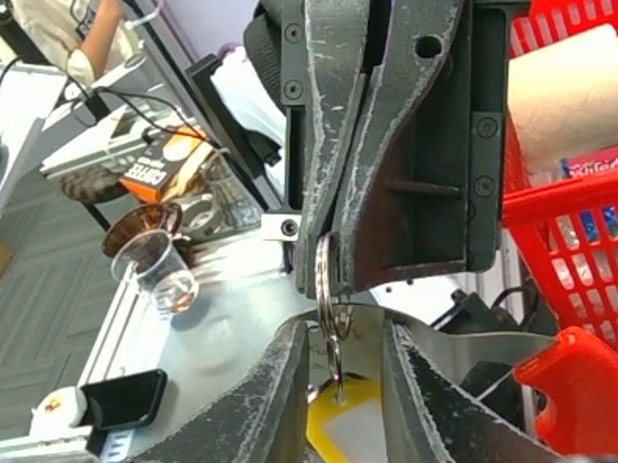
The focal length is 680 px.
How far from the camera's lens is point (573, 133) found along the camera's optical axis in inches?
22.68

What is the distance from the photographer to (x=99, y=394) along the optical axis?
0.853 m

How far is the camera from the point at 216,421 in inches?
3.59

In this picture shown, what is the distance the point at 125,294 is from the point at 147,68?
0.385 metres

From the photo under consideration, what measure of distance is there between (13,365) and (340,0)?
253.3cm

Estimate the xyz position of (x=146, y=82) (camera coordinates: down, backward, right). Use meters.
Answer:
(-0.163, -0.756, -0.176)

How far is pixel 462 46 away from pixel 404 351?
112 mm

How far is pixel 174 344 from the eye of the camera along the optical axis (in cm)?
88.5

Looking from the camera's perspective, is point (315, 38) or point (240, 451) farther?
point (315, 38)

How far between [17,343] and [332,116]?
262.3 cm

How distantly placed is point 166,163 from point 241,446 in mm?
1075

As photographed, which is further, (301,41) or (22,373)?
(22,373)

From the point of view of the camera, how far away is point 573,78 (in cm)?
57.0

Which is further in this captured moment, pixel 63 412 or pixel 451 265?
pixel 63 412

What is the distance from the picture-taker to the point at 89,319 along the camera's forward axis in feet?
7.938

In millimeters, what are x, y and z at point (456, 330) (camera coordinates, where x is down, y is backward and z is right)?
(77, -510, 114)

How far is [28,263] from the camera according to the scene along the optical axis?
2938 mm

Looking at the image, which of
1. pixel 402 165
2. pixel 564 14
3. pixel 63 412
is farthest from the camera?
pixel 63 412

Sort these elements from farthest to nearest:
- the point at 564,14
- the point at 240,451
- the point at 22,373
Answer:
the point at 22,373 → the point at 564,14 → the point at 240,451

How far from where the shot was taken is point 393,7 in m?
0.192

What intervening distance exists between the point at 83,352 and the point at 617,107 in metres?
2.075

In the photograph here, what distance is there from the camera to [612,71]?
557 mm

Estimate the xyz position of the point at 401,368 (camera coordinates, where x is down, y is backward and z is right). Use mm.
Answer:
(23, -112, 16)
